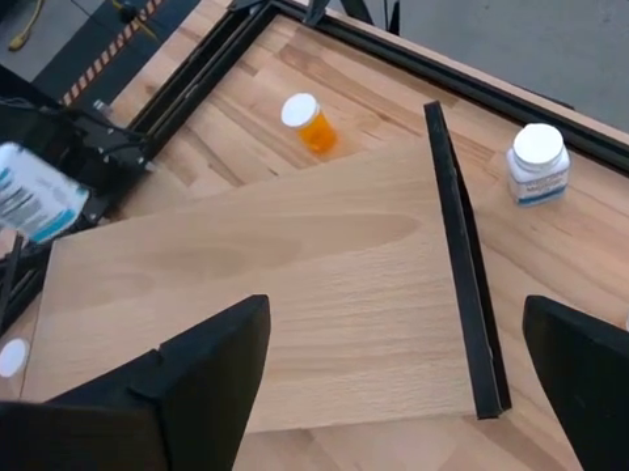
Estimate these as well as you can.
Suppose an object were set at the exact midpoint of the orange-bodied bottle at (302, 115) and the white bottle at (537, 156). Would it show up right of the orange-bodied bottle at (302, 115) in the image?
A) no
B) yes
B
Which of the orange-bodied bottle at (302, 115) or the white bottle at (537, 156) would come nearer the other if slid rightward in the camera's view?
A) the orange-bodied bottle
B) the white bottle
A
